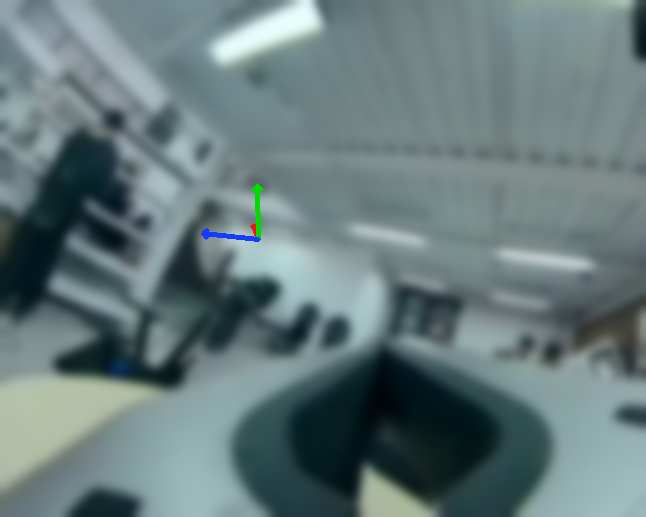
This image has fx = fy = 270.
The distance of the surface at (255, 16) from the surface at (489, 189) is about 2.84 m.
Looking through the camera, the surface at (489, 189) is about 2.46 m away.
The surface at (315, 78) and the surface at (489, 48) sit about 1.50 m from each other.
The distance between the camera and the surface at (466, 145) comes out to 2.03 m.
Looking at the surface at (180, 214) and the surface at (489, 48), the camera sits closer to the surface at (489, 48).
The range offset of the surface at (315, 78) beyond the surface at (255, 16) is 0.44 m.
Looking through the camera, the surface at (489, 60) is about 1.19 m away.
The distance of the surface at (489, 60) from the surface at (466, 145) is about 0.90 m.
